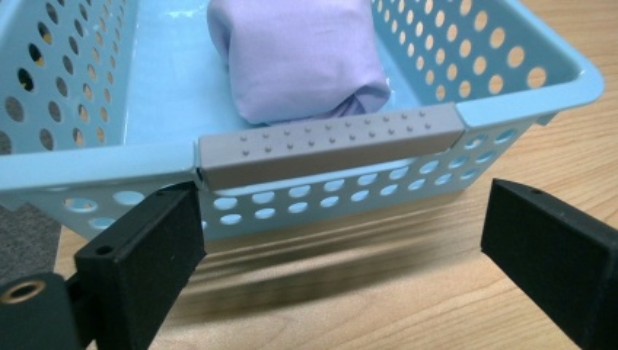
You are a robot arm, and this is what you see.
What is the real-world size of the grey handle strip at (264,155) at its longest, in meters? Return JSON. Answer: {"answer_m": 0.077}
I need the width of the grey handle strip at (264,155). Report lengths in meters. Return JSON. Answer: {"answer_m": 0.015}
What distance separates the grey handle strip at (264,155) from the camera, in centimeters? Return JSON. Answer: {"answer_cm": 8.4}
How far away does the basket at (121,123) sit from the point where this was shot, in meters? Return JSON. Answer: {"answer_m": 0.188}
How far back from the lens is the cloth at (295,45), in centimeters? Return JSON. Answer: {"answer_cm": 15.3}
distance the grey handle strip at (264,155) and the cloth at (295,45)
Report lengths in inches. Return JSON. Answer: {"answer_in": 3.5}
